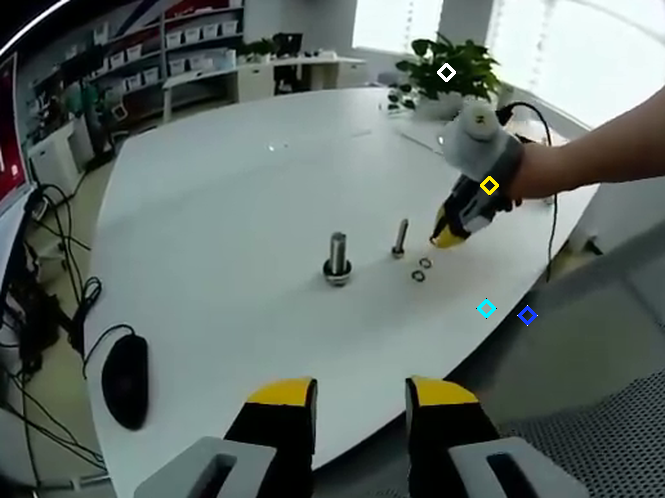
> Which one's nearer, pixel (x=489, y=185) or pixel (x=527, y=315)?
Pixel (x=489, y=185)
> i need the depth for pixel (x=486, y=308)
31.0 centimetres
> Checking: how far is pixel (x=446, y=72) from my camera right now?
78.3 centimetres
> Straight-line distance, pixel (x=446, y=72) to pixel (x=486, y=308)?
89.3 centimetres
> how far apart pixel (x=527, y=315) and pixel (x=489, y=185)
20.1 centimetres
